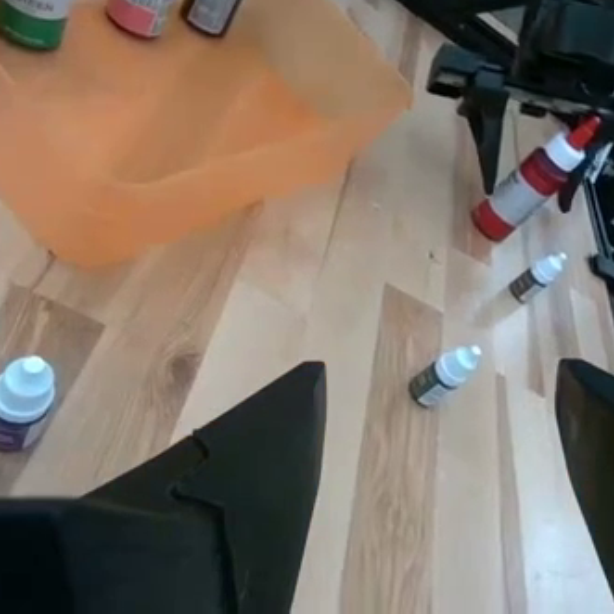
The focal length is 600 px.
To reach the cap located at <23, 390>, the hand has to go left.
The forward offset of the cap located at <23, 390> from the gripper's fingertips along the approach axis is 3 inches.
Pointing the TCP at the cap located at <23, 390> means moving it in the image down.
